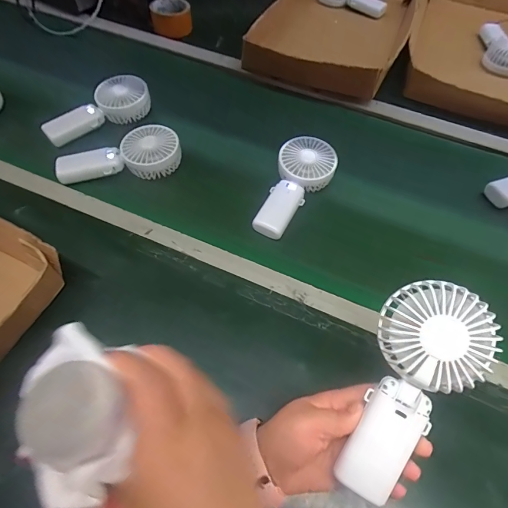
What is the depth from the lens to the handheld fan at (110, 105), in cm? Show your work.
Edges: (40, 128), (149, 91)
Physical span across the line of sight: about 20.2 cm
Span in the image = sqrt((149 - 40)^2 + (128 - 91)^2) = 115 px
Focal length: about 350 px
Depth = focal length * physical span / span in the image = 350 * 20.2 / 115 = 61.5 cm
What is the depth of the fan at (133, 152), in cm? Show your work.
Edges: (55, 160), (181, 151)
Physical span across the line of sight: about 20.1 cm
Span in the image = sqrt((181 - 55)^2 + (160 - 151)^2) = 126 px
Depth = focal length * physical span / span in the image = 350 * 20.1 / 126 = 55.8 cm
